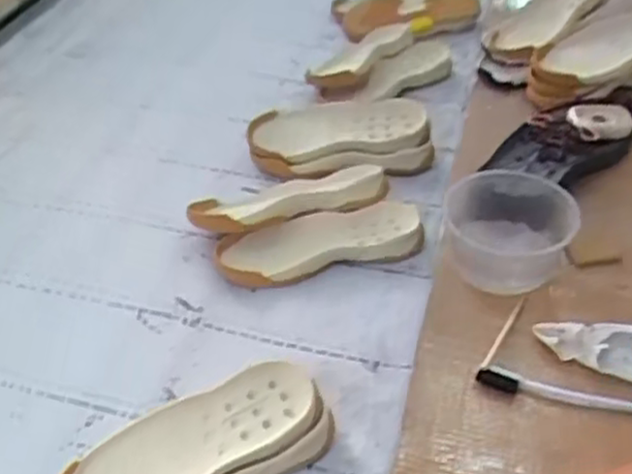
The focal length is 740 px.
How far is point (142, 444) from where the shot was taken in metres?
0.622

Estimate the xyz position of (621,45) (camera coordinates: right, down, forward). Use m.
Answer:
(0.408, -0.256, 0.980)

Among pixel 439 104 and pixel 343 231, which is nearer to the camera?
pixel 343 231

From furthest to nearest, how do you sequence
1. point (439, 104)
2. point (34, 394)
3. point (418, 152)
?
point (439, 104) → point (418, 152) → point (34, 394)

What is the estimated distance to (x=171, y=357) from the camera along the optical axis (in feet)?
2.463

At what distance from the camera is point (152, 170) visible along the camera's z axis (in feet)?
3.316

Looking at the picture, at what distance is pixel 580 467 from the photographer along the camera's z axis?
606 mm

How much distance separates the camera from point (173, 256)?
0.862 m

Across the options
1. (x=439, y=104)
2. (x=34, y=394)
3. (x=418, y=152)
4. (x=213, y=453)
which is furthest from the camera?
(x=439, y=104)

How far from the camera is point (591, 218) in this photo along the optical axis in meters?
0.821

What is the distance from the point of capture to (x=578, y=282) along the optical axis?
2.528 ft

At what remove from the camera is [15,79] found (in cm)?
122.6

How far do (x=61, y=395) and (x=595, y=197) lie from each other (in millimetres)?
629

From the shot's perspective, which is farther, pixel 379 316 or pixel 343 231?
pixel 343 231

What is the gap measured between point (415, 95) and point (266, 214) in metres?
0.376

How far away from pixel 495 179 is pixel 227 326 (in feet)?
1.088

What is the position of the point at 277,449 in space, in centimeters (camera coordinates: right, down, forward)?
(-3.3, 18.1, 62.7)

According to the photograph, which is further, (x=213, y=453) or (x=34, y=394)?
(x=34, y=394)

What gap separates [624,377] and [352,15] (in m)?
0.830

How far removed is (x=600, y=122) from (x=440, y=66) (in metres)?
0.323

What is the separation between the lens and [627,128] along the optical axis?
3.028 ft

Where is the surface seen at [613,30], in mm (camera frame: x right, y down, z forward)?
(405, -281, 1002)

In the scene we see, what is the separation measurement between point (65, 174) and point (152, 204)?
0.123 meters
